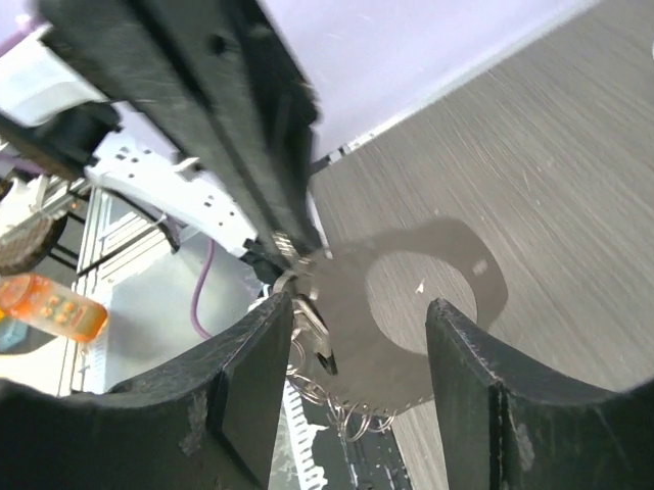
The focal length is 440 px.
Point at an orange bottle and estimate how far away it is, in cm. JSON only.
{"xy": [33, 298], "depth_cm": 72.7}
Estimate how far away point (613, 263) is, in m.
0.492
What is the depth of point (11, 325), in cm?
244.6
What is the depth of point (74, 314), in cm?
78.1
